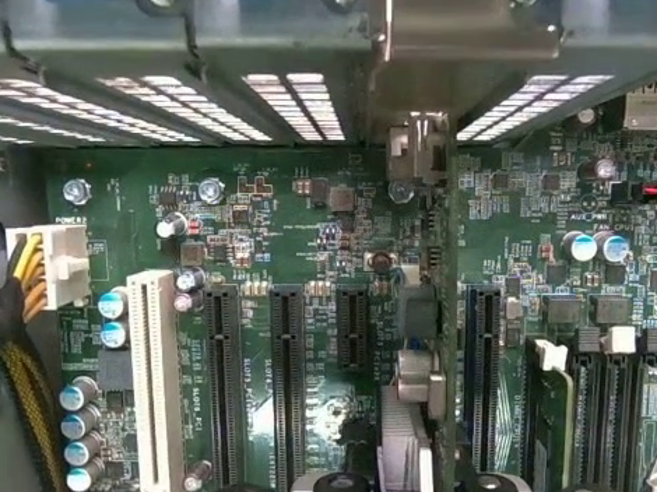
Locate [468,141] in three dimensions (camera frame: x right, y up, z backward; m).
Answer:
(0.041, 0.030, -0.160)

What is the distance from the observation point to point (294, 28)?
0.210 ft

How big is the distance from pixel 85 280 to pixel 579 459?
16.8cm

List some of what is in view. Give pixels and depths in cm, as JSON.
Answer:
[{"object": "gpu", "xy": [420, 394], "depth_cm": 12.6}, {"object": "motherboard", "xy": [291, 225], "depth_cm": 17.4}]

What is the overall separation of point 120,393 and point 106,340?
21 mm

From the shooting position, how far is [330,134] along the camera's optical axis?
0.148 meters

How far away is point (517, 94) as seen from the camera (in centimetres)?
8.9

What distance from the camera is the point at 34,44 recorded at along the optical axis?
66 millimetres

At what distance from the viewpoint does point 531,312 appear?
0.558 feet

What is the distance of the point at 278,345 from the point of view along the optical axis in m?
0.175

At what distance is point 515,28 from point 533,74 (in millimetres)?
13

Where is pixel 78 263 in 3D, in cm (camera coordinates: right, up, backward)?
(-7.4, -0.5, -16.9)

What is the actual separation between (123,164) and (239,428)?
9.1cm

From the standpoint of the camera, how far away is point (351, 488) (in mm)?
104

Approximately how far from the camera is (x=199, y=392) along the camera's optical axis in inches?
7.03

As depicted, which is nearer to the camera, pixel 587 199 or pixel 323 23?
pixel 323 23

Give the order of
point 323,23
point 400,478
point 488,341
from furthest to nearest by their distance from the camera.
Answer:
point 488,341
point 400,478
point 323,23

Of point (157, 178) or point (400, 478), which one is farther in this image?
point (157, 178)
